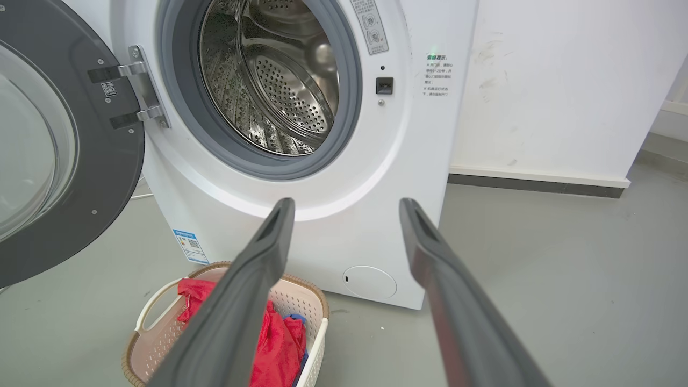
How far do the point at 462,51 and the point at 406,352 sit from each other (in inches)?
20.99

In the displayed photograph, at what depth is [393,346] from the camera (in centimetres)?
53.7

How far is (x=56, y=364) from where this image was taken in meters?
0.52

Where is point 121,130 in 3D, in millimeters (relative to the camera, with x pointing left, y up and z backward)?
(369, 98, -437)

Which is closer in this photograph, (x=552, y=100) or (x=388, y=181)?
(x=388, y=181)

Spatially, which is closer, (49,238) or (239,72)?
(49,238)

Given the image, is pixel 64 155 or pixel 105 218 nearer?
pixel 64 155

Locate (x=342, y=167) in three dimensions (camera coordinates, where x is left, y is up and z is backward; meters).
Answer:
(0.000, 0.035, -0.445)

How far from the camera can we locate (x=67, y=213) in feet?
1.36

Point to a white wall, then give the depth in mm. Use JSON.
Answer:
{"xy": [564, 81], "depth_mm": 762}

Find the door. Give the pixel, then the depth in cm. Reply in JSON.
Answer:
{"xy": [101, 162], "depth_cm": 42.7}

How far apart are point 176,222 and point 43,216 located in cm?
25.3

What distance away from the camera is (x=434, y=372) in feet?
1.61

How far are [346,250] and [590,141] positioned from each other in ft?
2.90

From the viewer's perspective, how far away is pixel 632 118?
75.8 centimetres

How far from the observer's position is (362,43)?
1.111 feet

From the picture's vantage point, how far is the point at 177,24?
1.327 feet

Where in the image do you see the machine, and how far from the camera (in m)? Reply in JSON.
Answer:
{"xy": [376, 178], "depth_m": 0.420}

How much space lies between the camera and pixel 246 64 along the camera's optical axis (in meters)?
0.77

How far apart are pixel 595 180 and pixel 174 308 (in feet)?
4.13
